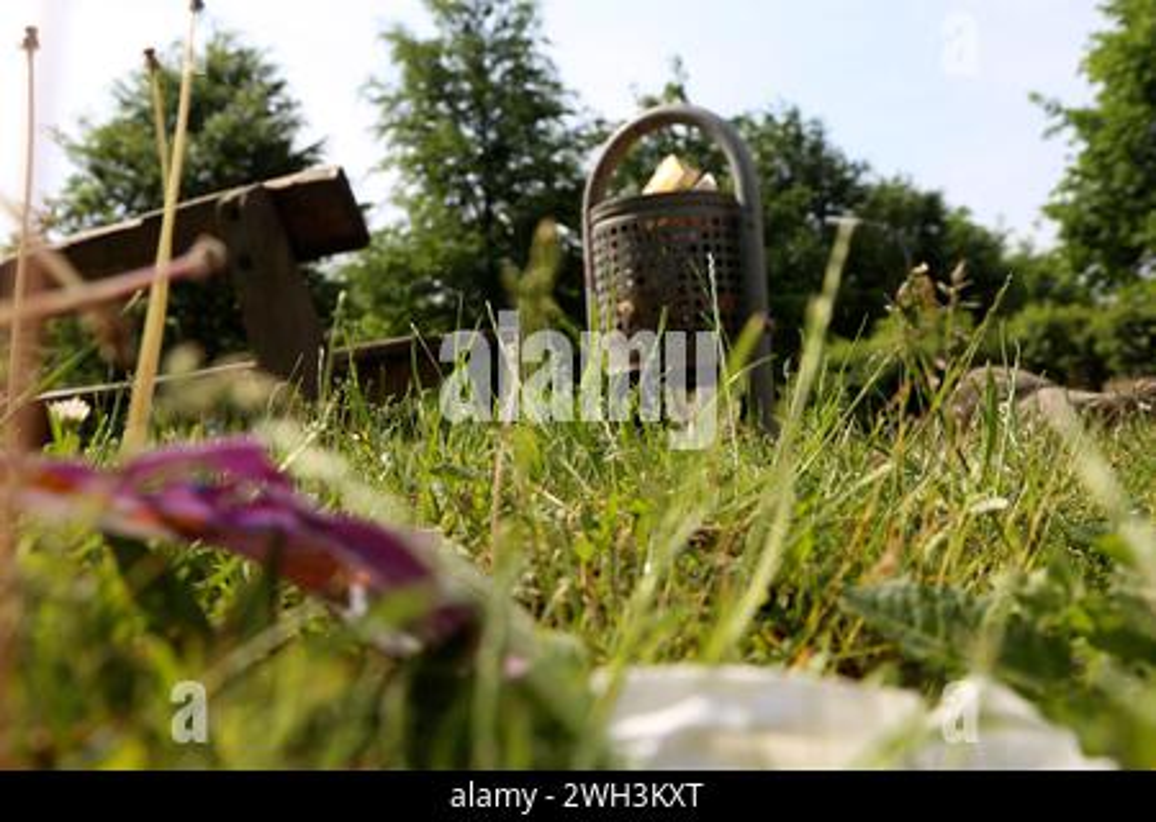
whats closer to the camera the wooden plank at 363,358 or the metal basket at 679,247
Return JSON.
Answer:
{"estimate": "wooden plank"}
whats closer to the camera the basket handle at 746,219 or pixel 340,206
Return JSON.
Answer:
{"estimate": "pixel 340,206"}
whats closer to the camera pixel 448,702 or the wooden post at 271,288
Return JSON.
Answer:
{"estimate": "pixel 448,702"}
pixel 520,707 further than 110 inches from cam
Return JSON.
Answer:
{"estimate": false}
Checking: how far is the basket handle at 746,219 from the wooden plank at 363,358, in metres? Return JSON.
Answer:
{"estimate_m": 1.220}
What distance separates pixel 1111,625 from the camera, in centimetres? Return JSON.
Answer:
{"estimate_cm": 182.6}
